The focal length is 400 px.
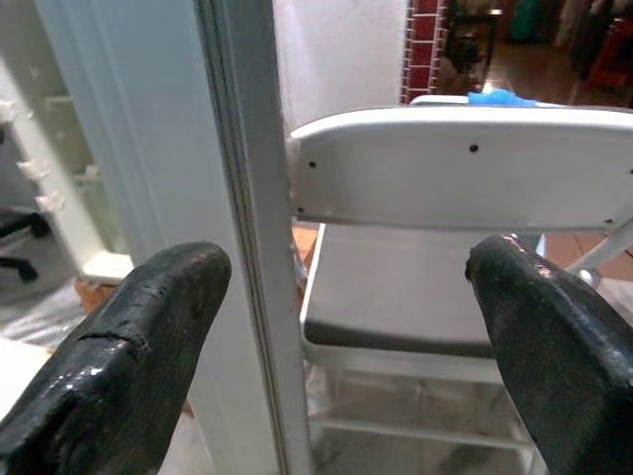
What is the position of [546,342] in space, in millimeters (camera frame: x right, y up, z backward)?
(41, -19, -69)

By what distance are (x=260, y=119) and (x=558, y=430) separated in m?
0.196

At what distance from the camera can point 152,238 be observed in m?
0.277

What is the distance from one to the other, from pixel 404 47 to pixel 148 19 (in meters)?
0.784

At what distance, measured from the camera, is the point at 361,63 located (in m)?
0.903

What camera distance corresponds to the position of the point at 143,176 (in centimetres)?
24.8

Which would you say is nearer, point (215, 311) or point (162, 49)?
point (215, 311)

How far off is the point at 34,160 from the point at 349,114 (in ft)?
2.438

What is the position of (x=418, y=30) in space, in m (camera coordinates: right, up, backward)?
(0.220, 0.427, -0.829)

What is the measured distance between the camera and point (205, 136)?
0.228 metres

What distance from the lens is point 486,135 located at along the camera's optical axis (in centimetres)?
33.0

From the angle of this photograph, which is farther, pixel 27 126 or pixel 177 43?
pixel 27 126

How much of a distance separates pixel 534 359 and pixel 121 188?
0.251m

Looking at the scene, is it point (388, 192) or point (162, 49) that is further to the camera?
point (388, 192)

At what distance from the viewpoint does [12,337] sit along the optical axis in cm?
116.8

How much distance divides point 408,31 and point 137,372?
0.927 m

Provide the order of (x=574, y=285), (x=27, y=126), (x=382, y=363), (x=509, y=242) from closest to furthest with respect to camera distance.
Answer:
(x=574, y=285), (x=509, y=242), (x=382, y=363), (x=27, y=126)

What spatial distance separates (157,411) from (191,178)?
0.196 metres

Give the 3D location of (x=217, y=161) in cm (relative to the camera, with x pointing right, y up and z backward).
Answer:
(-5.8, 4.2, -23.6)

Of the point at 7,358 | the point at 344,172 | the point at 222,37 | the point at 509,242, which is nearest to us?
the point at 509,242

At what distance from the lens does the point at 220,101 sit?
0.713 feet

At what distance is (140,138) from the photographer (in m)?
0.232

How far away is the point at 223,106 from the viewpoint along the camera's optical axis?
8.63 inches
